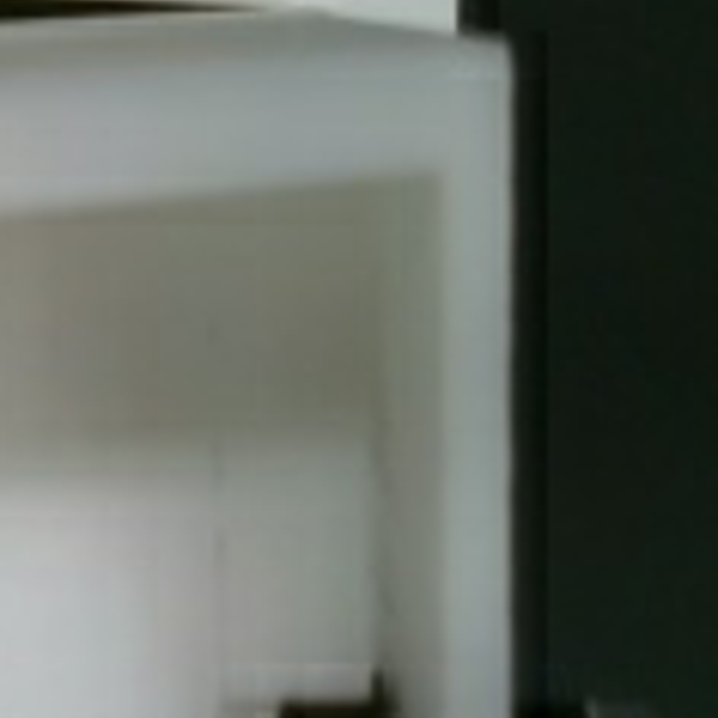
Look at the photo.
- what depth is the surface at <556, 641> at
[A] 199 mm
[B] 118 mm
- [A] 199 mm
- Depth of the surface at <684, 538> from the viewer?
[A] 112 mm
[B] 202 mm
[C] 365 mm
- [B] 202 mm
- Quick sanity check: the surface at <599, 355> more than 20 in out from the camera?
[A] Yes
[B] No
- [B] No
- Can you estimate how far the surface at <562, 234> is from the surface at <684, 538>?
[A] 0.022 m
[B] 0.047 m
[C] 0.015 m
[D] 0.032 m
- [B] 0.047 m
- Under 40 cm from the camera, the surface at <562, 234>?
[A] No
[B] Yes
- [B] Yes
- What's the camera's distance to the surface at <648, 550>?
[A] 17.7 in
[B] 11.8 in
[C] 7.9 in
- [C] 7.9 in
